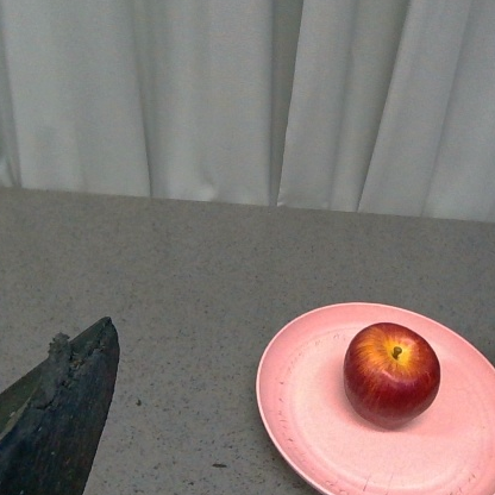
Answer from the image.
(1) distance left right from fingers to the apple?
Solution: 89 mm to the right
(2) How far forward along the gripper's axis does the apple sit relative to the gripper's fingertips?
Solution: 201 mm
